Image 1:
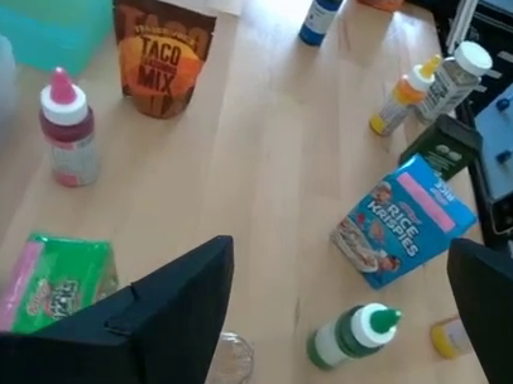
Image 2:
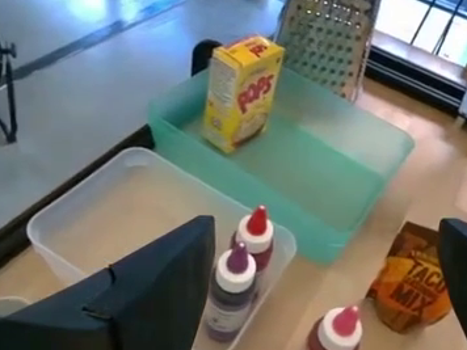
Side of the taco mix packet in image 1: left.
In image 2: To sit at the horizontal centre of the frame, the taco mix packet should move left.
